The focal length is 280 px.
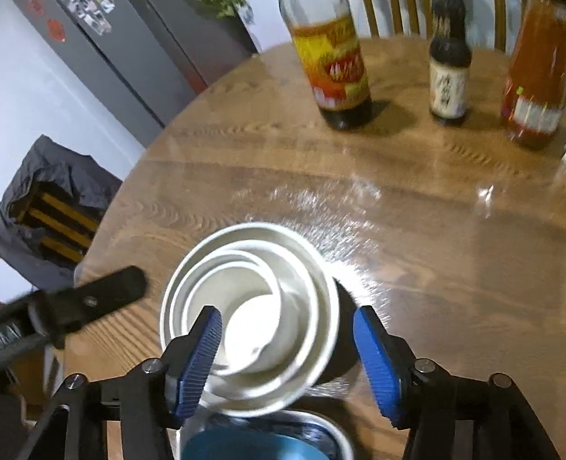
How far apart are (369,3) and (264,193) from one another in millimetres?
962

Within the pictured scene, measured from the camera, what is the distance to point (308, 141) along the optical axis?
1.037ft

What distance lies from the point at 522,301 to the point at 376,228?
148 millimetres

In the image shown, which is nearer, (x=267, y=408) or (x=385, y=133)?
(x=267, y=408)

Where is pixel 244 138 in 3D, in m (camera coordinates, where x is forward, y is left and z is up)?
(0.361, 0.051, 0.123)

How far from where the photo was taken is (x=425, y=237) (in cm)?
21.8

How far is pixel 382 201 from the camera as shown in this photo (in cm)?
24.8

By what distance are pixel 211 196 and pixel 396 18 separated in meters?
0.995

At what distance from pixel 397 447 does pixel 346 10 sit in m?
0.354

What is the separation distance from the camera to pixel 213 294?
215 millimetres

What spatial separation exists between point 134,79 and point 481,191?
1.390 metres

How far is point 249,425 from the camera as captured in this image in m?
0.185

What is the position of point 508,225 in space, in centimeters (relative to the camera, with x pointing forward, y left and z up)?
(19.1, -20.0, 0.6)

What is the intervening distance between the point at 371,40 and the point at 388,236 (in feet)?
1.228

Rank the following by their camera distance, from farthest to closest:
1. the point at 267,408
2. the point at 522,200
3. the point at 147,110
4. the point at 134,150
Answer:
the point at 134,150 → the point at 147,110 → the point at 522,200 → the point at 267,408

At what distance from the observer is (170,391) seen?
67mm

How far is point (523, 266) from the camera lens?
171 mm

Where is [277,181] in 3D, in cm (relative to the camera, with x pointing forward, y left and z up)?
(30.4, 0.6, 5.2)

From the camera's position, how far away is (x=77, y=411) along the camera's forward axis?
49 millimetres

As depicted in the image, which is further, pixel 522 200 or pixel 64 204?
pixel 64 204

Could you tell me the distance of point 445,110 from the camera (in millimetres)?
241

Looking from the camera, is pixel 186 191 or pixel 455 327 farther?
pixel 186 191

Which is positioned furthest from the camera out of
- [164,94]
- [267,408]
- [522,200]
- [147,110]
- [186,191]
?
[147,110]
